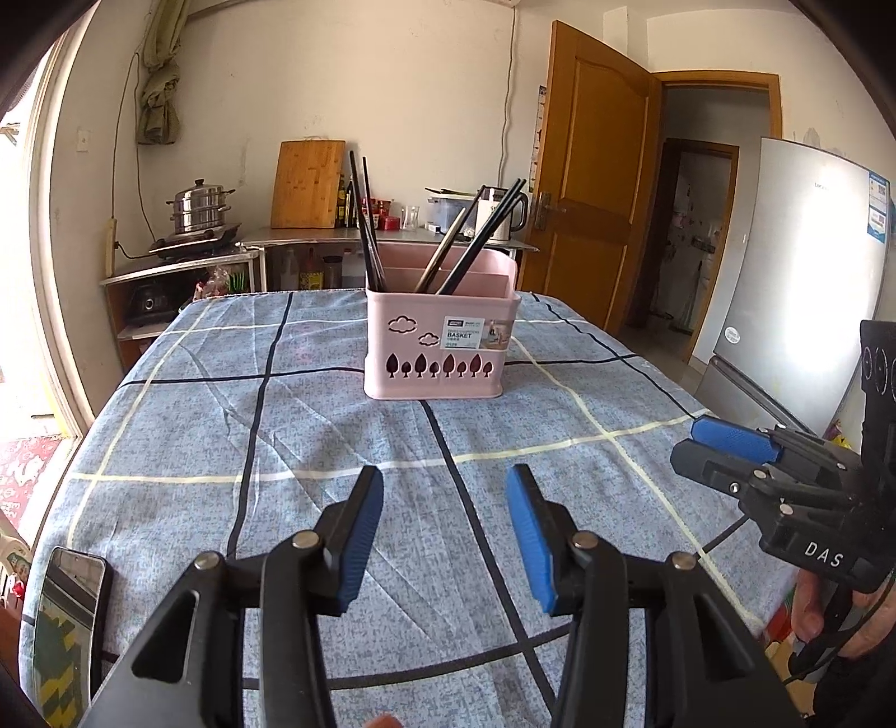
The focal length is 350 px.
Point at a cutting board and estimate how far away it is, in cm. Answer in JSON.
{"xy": [306, 183], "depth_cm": 126.6}
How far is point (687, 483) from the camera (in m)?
0.261
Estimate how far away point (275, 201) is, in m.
1.266
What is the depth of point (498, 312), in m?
0.314
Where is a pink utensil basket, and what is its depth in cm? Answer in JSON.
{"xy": [430, 347], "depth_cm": 32.3}
